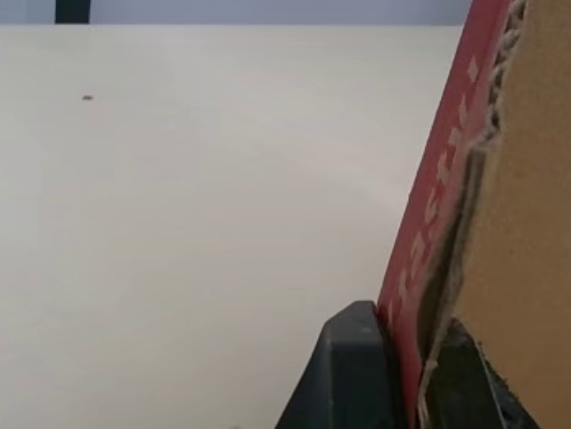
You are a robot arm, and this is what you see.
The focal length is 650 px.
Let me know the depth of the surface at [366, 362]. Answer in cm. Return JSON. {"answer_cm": 6.9}
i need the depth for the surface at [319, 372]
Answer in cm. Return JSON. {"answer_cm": 6.9}
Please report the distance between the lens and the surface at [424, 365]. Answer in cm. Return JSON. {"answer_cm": 6.8}
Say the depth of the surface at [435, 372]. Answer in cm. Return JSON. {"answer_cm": 6.8}
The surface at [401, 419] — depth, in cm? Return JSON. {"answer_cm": 6.4}
